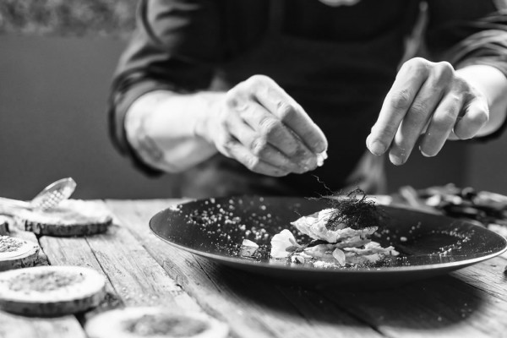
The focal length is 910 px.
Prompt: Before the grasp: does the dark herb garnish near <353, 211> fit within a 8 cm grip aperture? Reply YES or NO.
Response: YES

